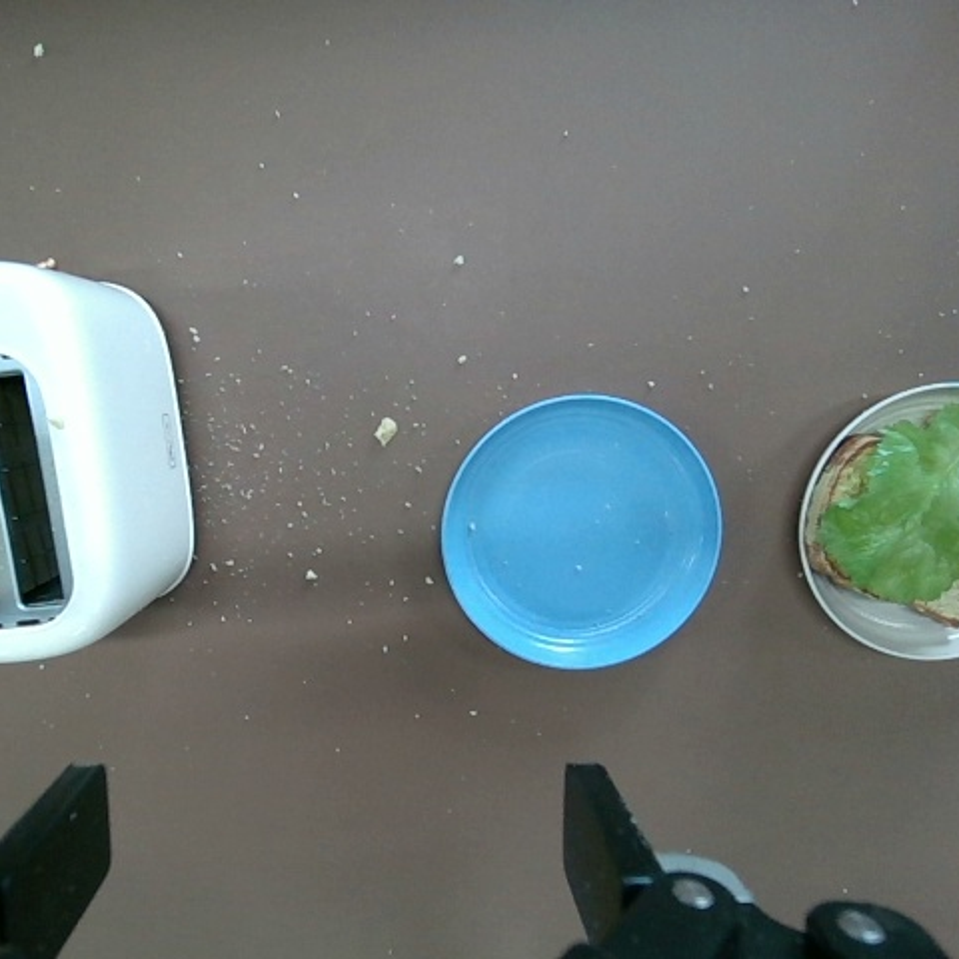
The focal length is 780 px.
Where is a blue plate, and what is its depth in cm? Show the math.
Location: (584, 524)
Opposite edges: (442, 532), (720, 532)
Apparent span = 720 - 442 = 278 px
Actual span ≈ 19.7 cm
Distance = focal length · actual span / apparent span = 780 · 19.7 / 278 = 55.3 cm
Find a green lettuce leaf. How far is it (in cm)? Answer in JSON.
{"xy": [934, 504], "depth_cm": 52.1}
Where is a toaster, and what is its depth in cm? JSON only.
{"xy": [50, 360], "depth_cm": 40.7}
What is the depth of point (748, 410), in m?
0.555
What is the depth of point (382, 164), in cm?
54.1
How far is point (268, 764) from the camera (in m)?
0.604
